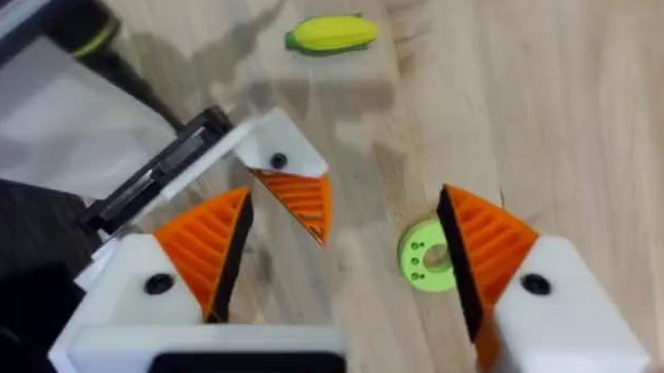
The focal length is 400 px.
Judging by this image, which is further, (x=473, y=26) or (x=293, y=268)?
(x=293, y=268)

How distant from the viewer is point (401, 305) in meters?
0.488

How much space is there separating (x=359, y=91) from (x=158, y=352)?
351 mm

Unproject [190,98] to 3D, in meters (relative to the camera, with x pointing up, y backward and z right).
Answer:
(0.088, -0.397, -0.142)

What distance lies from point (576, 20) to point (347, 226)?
0.336 m

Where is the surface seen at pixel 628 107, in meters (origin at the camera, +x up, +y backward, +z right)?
(0.092, -0.453, 0.346)

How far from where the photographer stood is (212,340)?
0.103m

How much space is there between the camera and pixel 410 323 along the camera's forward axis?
1.627 feet

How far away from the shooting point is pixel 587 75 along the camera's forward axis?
0.437 m

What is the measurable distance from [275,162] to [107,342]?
15.2 cm

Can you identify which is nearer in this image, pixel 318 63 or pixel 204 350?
pixel 204 350

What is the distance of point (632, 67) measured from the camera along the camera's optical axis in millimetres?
440

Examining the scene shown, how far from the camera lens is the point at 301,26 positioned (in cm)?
36.7

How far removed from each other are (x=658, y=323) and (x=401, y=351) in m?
0.362

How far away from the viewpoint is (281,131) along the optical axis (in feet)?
0.780

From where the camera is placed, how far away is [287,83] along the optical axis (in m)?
0.403

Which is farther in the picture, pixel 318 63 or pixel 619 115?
pixel 619 115

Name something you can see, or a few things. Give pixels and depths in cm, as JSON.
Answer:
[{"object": "yellow vegetable", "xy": [333, 34], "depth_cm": 36.7}]
